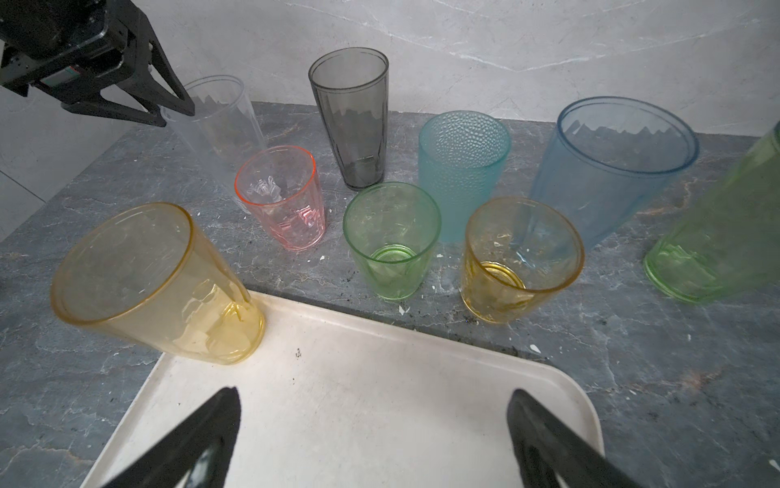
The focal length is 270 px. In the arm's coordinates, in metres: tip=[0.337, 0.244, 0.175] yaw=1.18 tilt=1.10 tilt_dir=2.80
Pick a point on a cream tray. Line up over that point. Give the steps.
Cream tray: pixel (380, 401)
Spot straight below the gripper: (394, 436)
Offset right in the image ≈ -0.012 m
Offset up in the image ≈ 0.023 m
Image right, in the arm's axes = (cos(yaw), sin(yaw)) = (cos(1.18), sin(1.18)) = (0.381, 0.925)
Image up, in the arm's axes = (-sin(yaw), cos(yaw)) = (-0.925, 0.381)
Move = offset right * image right + offset up * image up = -0.012 * (0.381, 0.925) + 0.023 * (-0.925, 0.381) = (-0.026, -0.002) m
New position = tip + move = (0.337, 0.244) + (-0.026, -0.002) = (0.311, 0.242) m
Length of the move = sqrt((-0.026)^2 + (-0.002)^2) = 0.026 m
Lined up before the move (within 0.02 m)? 0.026 >= 0.02, so no
